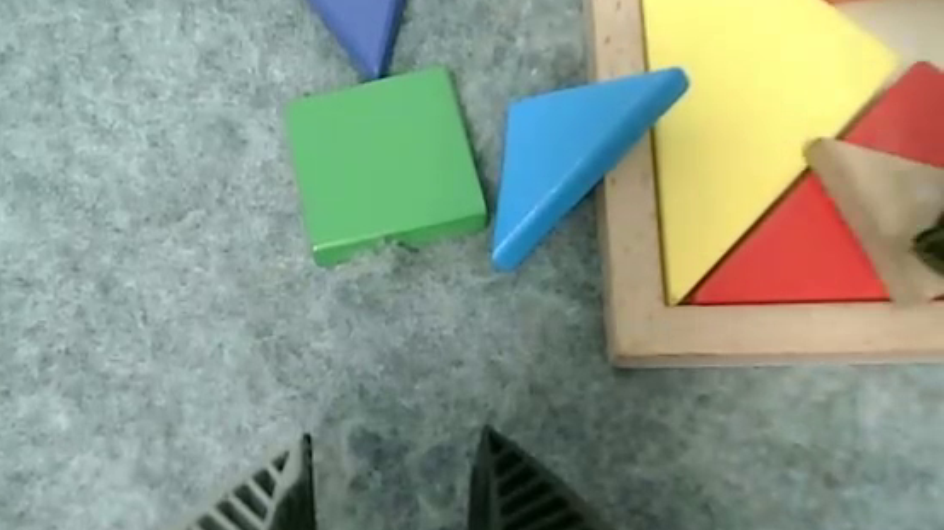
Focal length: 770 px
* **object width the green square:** 0.034 m
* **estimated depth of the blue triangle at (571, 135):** 0.148 m
